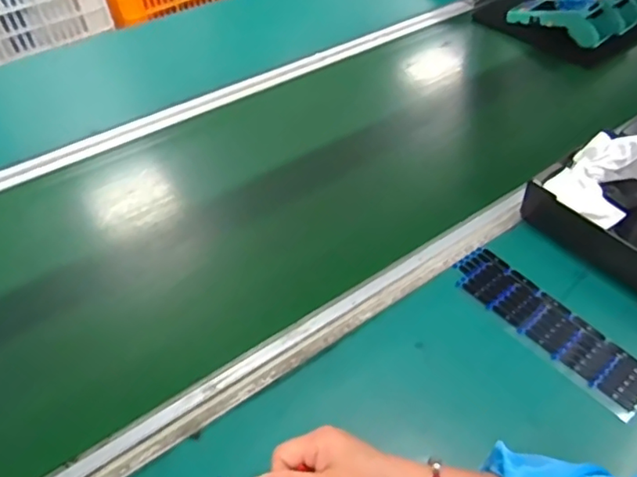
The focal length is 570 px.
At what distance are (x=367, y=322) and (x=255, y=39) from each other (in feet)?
3.422

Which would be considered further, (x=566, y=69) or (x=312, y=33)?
(x=312, y=33)

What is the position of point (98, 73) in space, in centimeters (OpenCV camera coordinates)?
(-48.6, -36.6, 128.7)

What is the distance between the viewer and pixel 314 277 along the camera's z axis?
35.51 inches

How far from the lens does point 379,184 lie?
871 mm

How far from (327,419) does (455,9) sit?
2.831 feet

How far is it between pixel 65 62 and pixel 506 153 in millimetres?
945

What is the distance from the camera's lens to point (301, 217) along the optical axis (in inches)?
35.07

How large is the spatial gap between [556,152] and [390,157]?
9.47 inches

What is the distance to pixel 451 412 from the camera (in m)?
0.535

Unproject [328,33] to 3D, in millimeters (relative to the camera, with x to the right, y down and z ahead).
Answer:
(25, -512, 1426)

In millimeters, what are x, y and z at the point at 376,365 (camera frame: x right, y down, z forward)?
(55, 122, 548)

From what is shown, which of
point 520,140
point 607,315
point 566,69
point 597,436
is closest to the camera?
point 597,436

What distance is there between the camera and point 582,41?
3.123 ft

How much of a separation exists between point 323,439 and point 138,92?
1.122 m

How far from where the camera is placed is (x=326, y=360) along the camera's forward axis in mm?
545

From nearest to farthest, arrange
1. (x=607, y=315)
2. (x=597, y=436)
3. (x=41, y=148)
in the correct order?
1. (x=597, y=436)
2. (x=607, y=315)
3. (x=41, y=148)

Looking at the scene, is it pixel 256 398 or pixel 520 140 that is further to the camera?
pixel 520 140

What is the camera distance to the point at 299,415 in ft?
1.692

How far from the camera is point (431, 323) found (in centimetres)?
56.8

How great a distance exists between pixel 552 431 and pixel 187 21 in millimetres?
1206

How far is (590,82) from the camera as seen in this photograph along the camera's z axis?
909 millimetres

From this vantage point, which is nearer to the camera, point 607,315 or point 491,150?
point 607,315
